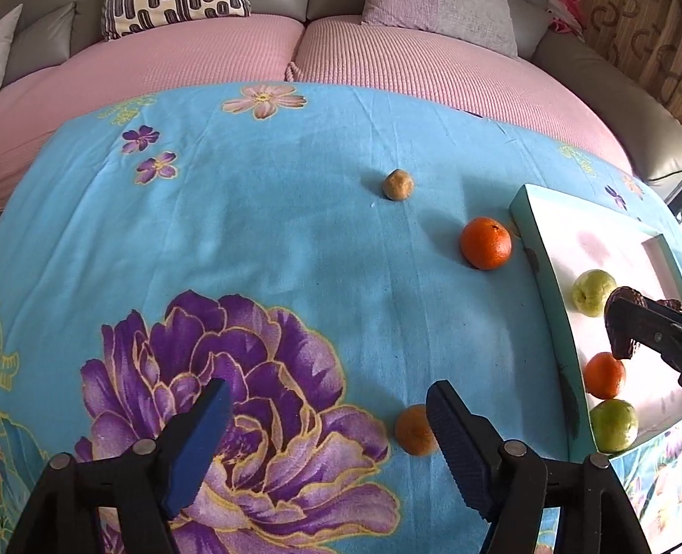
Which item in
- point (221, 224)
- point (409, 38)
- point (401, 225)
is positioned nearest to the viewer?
point (221, 224)

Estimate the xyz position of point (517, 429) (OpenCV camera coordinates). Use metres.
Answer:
(0.111, 0.092, 0.159)

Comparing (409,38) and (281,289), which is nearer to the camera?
(281,289)

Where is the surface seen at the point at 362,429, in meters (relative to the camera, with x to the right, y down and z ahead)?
(0.012, 0.079, 0.152)

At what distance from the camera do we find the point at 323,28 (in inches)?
22.59

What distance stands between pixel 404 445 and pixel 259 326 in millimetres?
100

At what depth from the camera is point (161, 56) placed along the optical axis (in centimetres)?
38.7

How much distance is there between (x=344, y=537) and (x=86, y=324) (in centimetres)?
19.4

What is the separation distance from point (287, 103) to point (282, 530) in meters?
0.359

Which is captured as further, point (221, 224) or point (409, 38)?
point (409, 38)

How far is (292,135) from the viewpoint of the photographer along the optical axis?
0.887ft

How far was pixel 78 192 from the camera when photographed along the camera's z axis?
20.5cm

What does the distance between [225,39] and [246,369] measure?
579 millimetres

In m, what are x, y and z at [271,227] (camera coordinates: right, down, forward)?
(-0.048, -0.034, 0.213)

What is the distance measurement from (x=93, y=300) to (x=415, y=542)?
240 mm

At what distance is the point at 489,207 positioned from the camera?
0.259m

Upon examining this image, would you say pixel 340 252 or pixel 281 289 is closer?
pixel 281 289

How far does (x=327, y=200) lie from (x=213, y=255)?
92 millimetres

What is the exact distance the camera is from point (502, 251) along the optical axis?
20.3 centimetres

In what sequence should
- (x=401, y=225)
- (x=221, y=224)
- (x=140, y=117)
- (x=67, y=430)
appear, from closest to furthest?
1. (x=67, y=430)
2. (x=221, y=224)
3. (x=401, y=225)
4. (x=140, y=117)

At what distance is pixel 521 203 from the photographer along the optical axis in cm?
24.0

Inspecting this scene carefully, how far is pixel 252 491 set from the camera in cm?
12.6

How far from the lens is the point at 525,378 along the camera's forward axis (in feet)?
0.583
